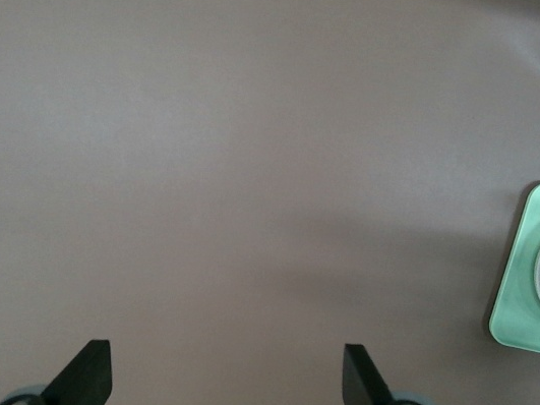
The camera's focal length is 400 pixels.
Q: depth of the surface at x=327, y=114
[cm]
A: The distance from the camera to the surface at x=327, y=114 is 59.3 centimeters.
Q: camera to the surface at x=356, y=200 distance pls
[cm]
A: Along the camera's viewing axis, the surface at x=356, y=200 is 60.5 centimeters out.
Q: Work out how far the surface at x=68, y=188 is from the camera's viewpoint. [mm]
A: The surface at x=68, y=188 sits 571 millimeters from the camera.
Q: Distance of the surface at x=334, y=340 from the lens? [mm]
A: From where the picture was taken, the surface at x=334, y=340 is about 616 millimeters away.
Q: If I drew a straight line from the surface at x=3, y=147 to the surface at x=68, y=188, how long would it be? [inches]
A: The surface at x=68, y=188 lies at a distance from the surface at x=3, y=147 of about 4.4 inches.
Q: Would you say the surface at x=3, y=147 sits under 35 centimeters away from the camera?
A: No
